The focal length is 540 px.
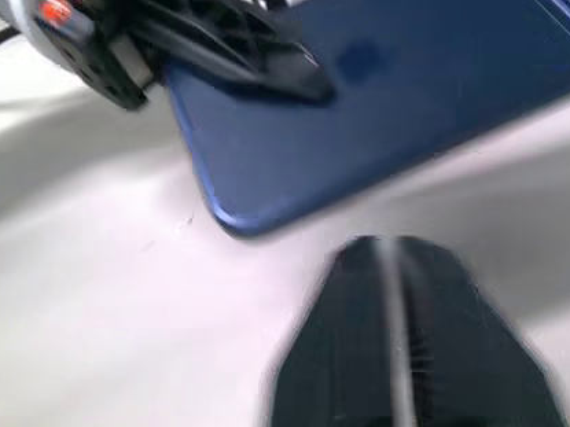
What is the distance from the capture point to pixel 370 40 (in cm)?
16.5

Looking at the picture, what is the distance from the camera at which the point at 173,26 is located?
167 mm

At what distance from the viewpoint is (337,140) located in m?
0.149

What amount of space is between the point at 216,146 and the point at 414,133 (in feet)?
0.180

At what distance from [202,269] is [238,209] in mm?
83

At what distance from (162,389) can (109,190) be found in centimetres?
11.3

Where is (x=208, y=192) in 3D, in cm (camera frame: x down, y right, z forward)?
(-0.6, -2.0, 14.8)

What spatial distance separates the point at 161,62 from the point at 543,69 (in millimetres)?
117

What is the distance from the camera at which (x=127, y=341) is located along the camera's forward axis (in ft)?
0.676

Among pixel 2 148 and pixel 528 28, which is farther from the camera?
pixel 2 148

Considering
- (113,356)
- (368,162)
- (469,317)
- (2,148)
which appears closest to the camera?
(469,317)

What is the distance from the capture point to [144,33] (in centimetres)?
17.4

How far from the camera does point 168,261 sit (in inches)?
8.94

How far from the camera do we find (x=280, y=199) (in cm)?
14.2

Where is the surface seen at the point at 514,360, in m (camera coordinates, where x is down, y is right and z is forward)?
(0.018, 0.028, 0.064)

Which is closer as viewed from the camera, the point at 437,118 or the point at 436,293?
the point at 436,293

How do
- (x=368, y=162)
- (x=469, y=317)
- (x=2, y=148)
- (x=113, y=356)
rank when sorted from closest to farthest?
(x=469, y=317), (x=368, y=162), (x=113, y=356), (x=2, y=148)

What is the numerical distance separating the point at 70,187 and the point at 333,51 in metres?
0.166

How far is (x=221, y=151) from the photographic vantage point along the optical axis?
0.153 m

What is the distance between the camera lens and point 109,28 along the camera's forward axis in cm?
17.4

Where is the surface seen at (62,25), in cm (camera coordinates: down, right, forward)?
(-5.8, -6.8, 17.3)

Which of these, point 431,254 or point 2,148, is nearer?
point 431,254
